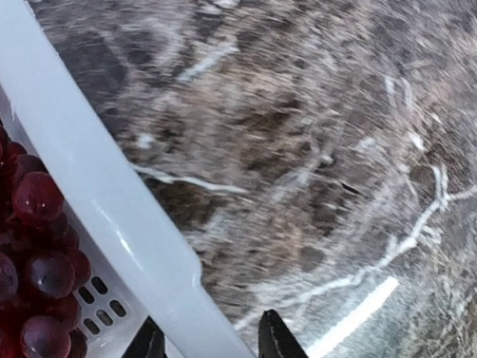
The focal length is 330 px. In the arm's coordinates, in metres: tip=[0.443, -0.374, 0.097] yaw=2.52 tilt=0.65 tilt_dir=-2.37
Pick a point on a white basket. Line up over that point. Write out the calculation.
White basket: pixel (145, 246)
Where the gripper would land: (214, 325)
Offset right in the image: about -0.018 m
Offset up in the image: about 0.027 m
Image right, in the arm's axes = (cos(yaw), sin(yaw)) = (cos(2.52), sin(2.52)) = (-0.813, 0.582)
Image up, in the arm's axes = (-sin(yaw), cos(yaw)) = (-0.582, -0.813)
Move = offset right * image right + offset up * image up = -0.018 * (-0.813, 0.582) + 0.027 * (-0.582, -0.813) = (-0.001, -0.032) m
New position = tip + move = (0.443, -0.374) + (-0.001, -0.032) = (0.442, -0.406) m
Length of the move = sqrt((-0.001)^2 + (-0.032)^2) = 0.032 m
Lined up to begin with (within 0.02 m)? 0.032 >= 0.02, so no
